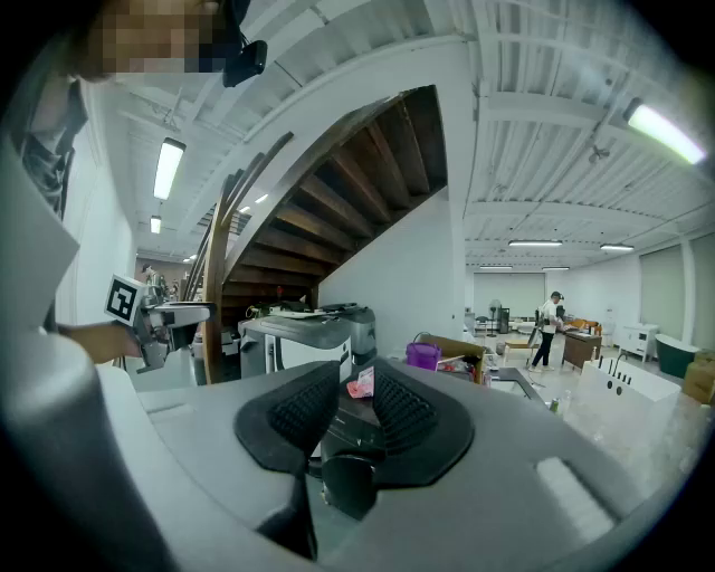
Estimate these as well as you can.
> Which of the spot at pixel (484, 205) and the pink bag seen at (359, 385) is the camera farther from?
The spot at pixel (484, 205), I'd say.
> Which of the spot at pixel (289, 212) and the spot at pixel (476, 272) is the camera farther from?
The spot at pixel (476, 272), I'd say.
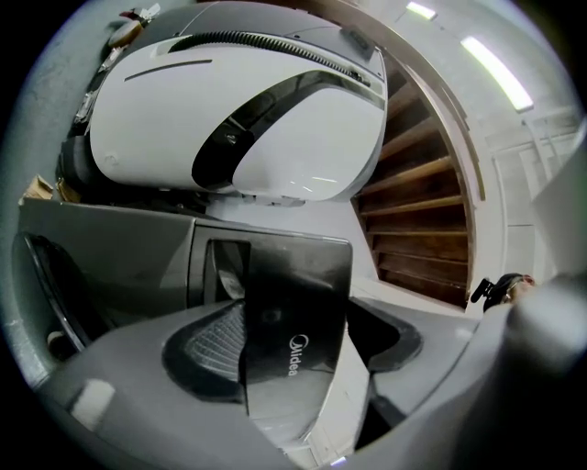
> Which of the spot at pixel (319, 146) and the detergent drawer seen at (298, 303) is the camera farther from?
The spot at pixel (319, 146), I'd say.
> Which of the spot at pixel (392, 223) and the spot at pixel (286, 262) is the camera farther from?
The spot at pixel (392, 223), I'd say.
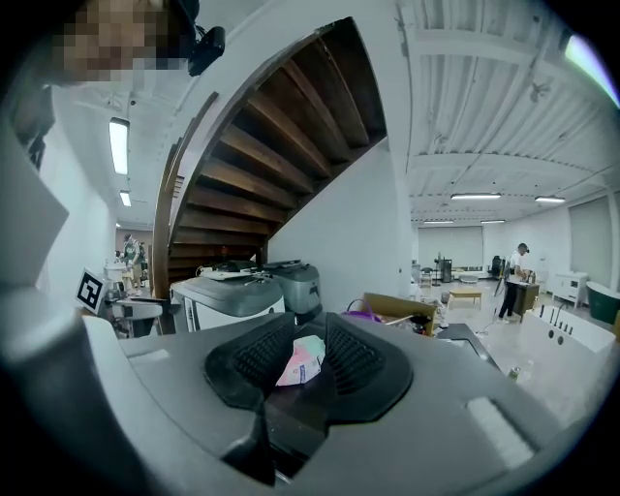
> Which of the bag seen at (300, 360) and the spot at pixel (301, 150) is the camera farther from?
The spot at pixel (301, 150), I'd say.
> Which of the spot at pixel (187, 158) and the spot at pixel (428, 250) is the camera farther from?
The spot at pixel (428, 250), I'd say.
